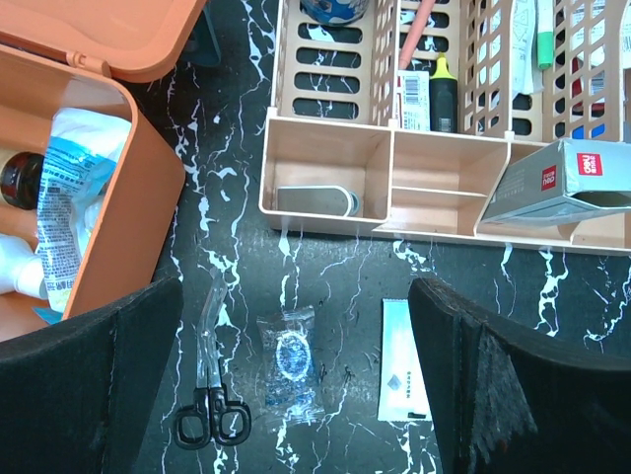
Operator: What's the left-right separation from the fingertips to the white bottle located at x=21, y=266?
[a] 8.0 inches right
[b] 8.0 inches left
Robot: [b] 8.0 inches left
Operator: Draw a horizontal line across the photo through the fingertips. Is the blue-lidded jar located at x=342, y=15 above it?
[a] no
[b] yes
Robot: [b] yes
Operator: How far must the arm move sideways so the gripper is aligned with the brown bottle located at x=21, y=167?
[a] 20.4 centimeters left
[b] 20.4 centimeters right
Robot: [a] 20.4 centimeters left
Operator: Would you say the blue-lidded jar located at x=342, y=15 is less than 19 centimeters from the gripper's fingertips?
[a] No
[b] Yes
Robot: [a] No
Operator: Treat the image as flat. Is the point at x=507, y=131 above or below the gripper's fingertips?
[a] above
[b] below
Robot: [a] above
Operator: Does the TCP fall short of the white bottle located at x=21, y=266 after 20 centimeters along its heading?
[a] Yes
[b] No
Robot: [b] No
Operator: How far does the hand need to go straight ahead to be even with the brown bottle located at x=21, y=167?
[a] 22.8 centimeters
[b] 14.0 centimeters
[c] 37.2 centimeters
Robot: [b] 14.0 centimeters
